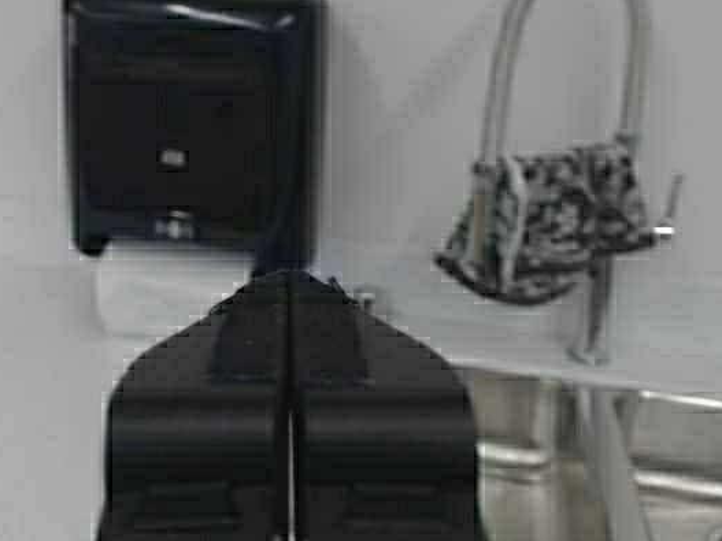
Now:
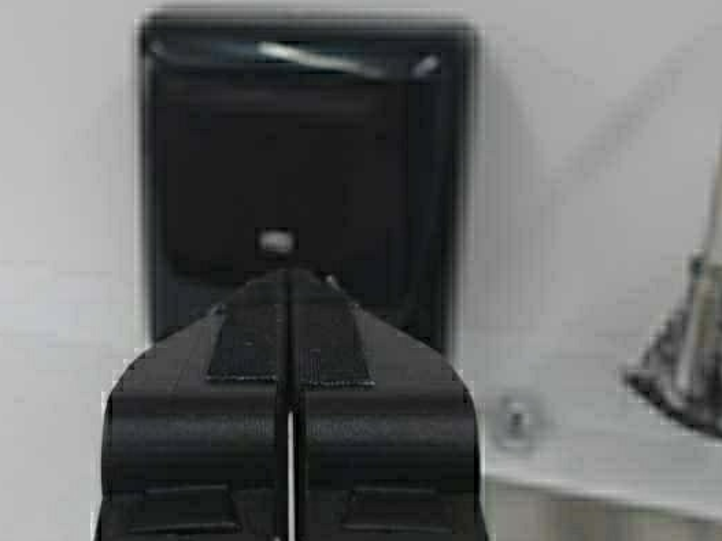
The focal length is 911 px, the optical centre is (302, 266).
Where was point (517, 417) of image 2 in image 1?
[366, 302]
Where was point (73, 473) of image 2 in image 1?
[10, 347]
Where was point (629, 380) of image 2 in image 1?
[438, 259]
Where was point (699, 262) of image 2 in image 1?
[478, 164]
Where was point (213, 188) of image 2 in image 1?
[122, 117]
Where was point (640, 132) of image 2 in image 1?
[455, 78]
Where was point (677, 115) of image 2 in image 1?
[481, 66]
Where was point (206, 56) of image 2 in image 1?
[115, 13]
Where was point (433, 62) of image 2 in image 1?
[290, 18]
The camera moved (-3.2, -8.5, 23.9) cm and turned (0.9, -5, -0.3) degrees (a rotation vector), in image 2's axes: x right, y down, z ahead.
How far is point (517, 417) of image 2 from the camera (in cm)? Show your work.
Match in image 1: (366, 302)
Lens distortion: small
Corrected for the turn = (366, 302) rotated by (-0.9, 5, 0.3) degrees = (446, 317)
Disparity in y = 317 - 417 = -100 px
Pixels from centre = 317 - 266 = 51 px
Depth = (focal length · move down - pixels from centre · move ahead) / disparity = (911 · (-8.5) - 51 · 23.9) / (-100) = (-7743.5 - 1218.9) / (-100) = -8962.4 / (-100) = 89.6 cm
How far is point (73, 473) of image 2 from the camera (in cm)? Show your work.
Match in image 1: (10, 347)
Lens distortion: small
Corrected for the turn = (10, 347) rotated by (-0.9, 5, 0.3) degrees = (95, 358)
Disparity in y = 358 - 473 = -115 px
Pixels from centre = 358 - 266 = 92 px
Depth = (focal length · move down - pixels from centre · move ahead) / disparity = (911 · (-8.5) - 92 · 23.9) / (-115) = (-7743.5 - 2198.8) / (-115) = -9942.3 / (-115) = 86.5 cm
